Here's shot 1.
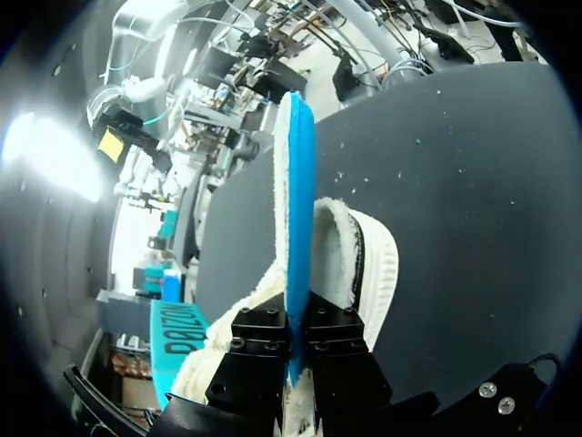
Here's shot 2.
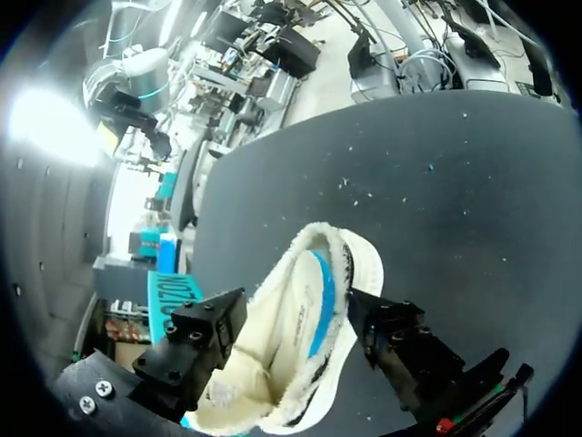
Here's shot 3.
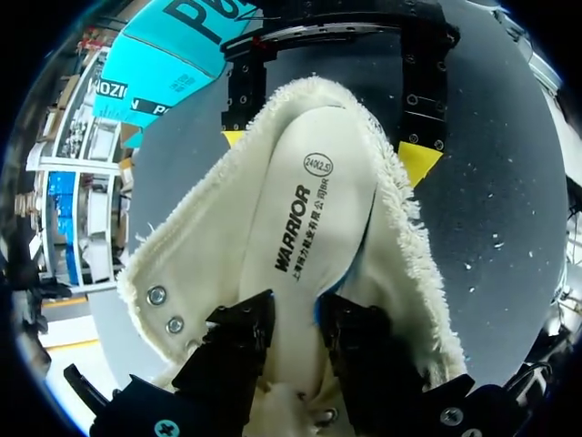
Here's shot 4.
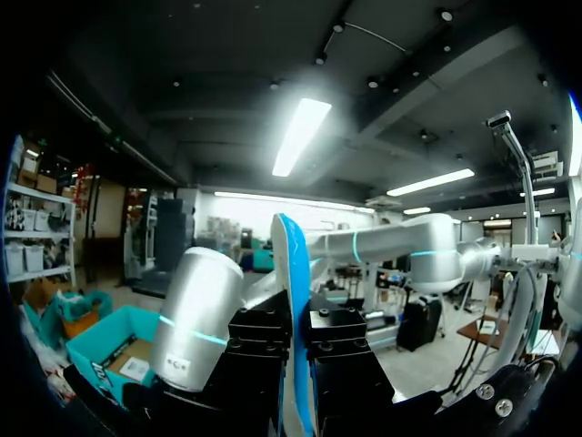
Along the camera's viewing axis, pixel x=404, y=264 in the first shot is 12.3 cm out.
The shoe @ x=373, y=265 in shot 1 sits 11.1 cm from the camera.
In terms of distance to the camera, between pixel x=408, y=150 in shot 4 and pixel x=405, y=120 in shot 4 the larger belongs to pixel x=408, y=150 in shot 4.
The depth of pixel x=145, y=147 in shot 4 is 257.1 cm.
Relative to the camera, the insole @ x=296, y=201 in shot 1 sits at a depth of 6.8 cm.
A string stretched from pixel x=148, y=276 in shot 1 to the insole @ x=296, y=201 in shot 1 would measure 194.2 cm.
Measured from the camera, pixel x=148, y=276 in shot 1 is 134.7 cm away.
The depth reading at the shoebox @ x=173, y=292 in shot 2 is 40.0 cm.
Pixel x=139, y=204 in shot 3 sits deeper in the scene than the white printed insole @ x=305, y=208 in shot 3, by 18.5 cm.
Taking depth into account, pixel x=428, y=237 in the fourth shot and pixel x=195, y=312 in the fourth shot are 44.5 cm apart.
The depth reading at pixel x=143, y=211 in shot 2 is 363.2 cm.
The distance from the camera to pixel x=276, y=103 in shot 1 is 187.1 cm.
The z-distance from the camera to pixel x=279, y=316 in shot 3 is 10.2 cm.
